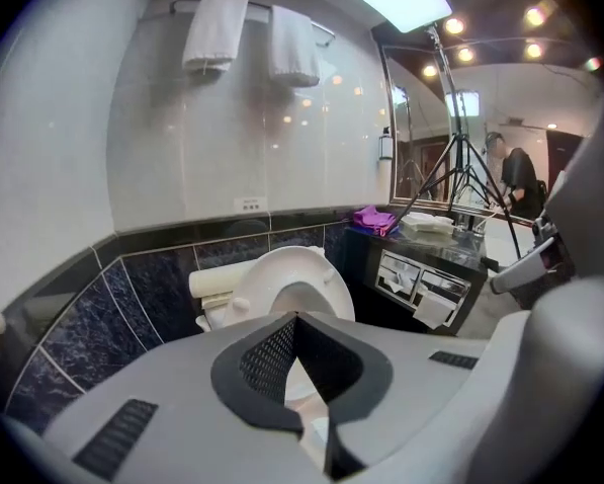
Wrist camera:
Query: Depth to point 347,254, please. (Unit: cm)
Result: 69.7 cm.
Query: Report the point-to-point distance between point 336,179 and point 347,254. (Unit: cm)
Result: 33.8 cm.
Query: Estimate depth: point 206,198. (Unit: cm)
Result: 36.1 cm.
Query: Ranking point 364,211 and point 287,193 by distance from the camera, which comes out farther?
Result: Point 364,211.
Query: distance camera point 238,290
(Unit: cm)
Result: 27.7 cm.
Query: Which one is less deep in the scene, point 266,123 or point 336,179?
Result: Point 266,123.
